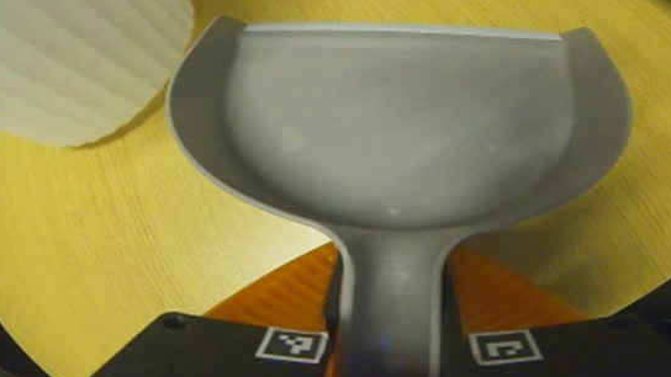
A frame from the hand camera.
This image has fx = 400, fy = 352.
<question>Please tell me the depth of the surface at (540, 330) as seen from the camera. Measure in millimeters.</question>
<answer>77 mm.</answer>
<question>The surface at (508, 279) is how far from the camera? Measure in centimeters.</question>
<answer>11.3 cm.</answer>
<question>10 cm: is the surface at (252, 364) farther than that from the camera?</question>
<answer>No.</answer>
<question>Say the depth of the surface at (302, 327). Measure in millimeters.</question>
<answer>97 mm.</answer>
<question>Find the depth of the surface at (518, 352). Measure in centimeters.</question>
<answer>7.1 cm.</answer>
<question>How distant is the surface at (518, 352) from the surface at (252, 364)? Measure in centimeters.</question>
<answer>5.5 cm.</answer>
